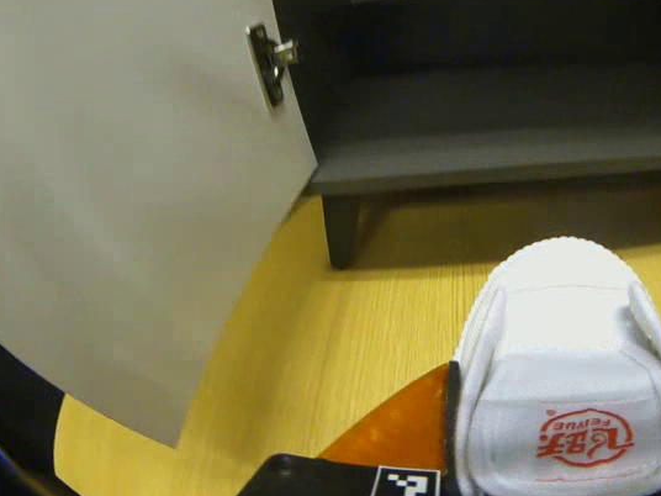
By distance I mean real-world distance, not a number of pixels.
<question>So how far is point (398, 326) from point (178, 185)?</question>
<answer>The distance is about 21.4 centimeters.</answer>
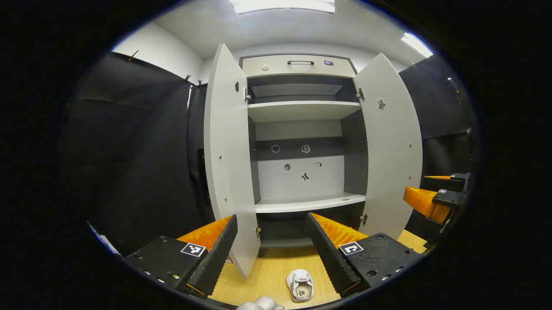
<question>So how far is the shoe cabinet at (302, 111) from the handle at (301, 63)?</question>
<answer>The distance is about 25.4 centimeters.</answer>
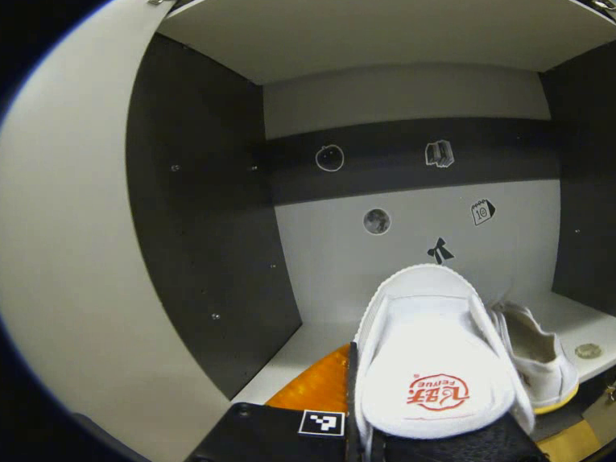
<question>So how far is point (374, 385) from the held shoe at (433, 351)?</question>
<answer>The distance is about 3.9 centimeters.</answer>
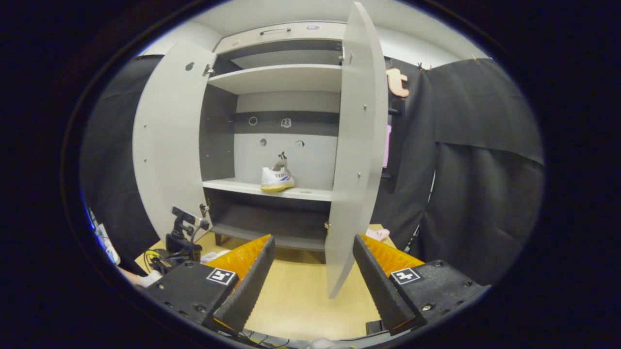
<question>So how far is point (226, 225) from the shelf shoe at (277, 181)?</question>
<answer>The distance is about 33.3 centimeters.</answer>
